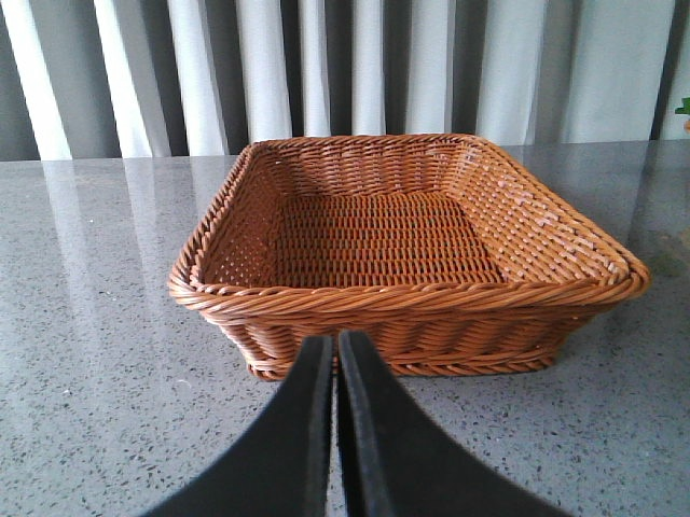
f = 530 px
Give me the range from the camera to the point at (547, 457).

10 in

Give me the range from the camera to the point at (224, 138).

30 in

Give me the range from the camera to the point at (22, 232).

20 in

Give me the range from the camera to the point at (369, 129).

30 in

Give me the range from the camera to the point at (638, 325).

14 in

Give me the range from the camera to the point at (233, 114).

30 in

